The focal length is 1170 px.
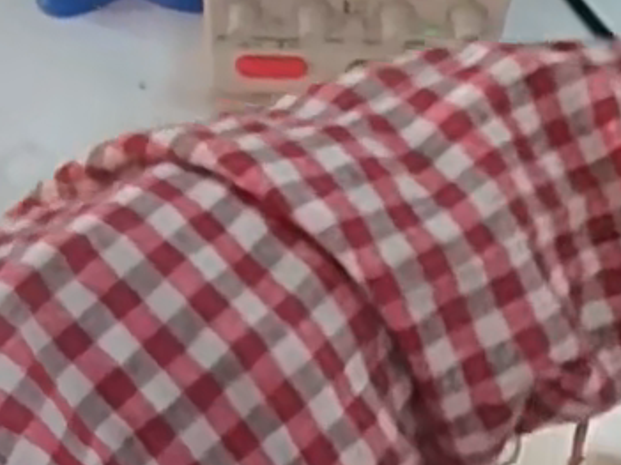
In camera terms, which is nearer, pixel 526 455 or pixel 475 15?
pixel 526 455

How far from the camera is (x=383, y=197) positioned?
22.3cm

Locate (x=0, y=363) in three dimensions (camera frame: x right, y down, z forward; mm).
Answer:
(-51, 22, 190)

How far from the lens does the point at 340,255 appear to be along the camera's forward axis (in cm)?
21.5

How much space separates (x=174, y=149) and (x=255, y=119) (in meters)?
0.019

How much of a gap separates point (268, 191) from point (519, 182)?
5.1 cm

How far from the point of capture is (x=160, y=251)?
0.693 feet

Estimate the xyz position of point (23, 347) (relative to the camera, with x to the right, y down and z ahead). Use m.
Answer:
(-0.049, 0.020, 0.195)

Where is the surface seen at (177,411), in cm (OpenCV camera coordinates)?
(-2.4, 3.2, 20.7)

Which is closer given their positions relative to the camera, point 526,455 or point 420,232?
point 420,232

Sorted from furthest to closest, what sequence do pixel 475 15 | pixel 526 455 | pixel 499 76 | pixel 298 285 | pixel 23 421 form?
pixel 475 15, pixel 526 455, pixel 499 76, pixel 298 285, pixel 23 421

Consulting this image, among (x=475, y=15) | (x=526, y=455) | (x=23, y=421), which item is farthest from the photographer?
(x=475, y=15)

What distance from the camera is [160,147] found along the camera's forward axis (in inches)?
9.00

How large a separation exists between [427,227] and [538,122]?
0.040 m

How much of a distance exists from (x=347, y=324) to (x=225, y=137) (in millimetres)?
43

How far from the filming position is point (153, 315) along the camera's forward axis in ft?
0.683

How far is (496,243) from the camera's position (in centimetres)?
22.4

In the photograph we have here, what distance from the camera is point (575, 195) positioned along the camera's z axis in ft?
0.798

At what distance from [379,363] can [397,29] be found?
12.04 inches

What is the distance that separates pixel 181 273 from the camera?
0.688ft

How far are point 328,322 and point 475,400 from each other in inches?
1.35

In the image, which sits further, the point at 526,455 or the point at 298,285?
the point at 526,455

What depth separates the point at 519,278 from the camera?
0.738 feet
